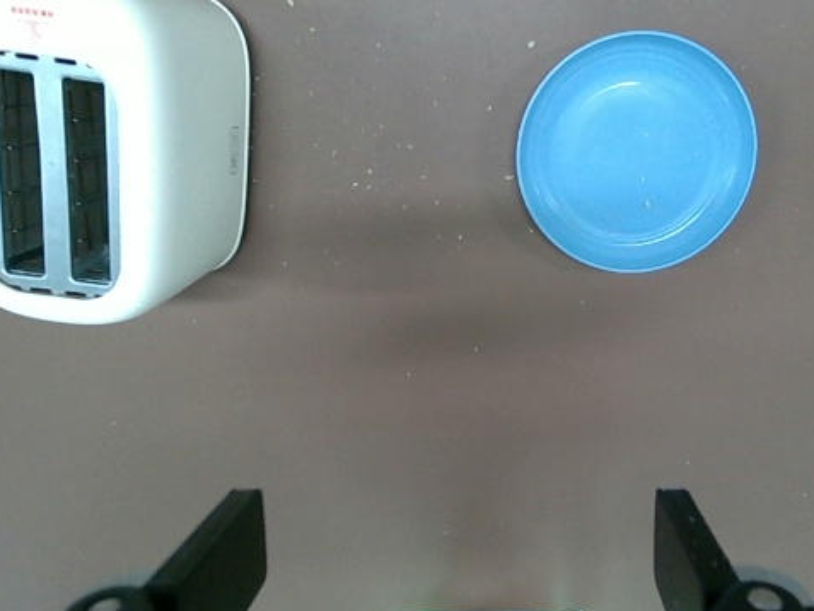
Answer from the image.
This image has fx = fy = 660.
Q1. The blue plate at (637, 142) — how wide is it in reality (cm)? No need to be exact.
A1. 20

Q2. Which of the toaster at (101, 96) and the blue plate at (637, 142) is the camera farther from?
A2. blue plate

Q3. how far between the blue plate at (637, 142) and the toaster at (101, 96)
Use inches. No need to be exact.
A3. 16

